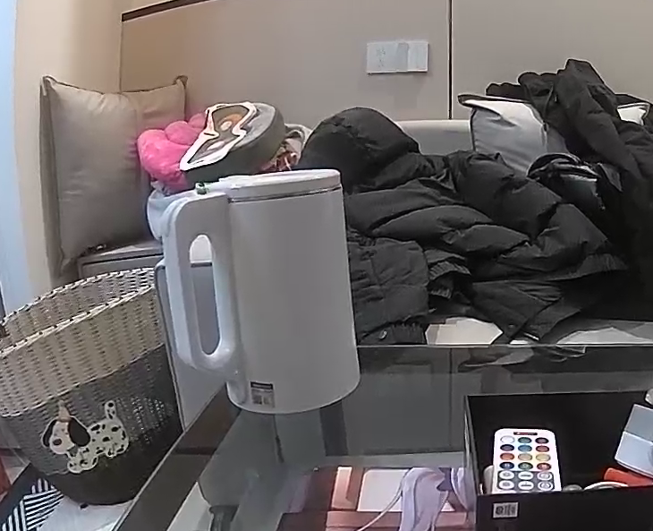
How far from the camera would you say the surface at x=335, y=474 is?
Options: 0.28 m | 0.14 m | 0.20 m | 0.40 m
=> 0.40 m
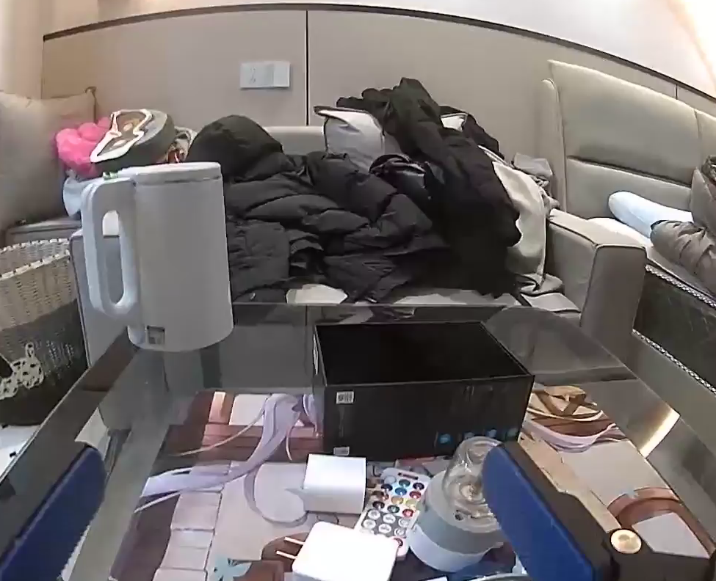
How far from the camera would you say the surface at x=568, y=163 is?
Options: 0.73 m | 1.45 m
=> 1.45 m
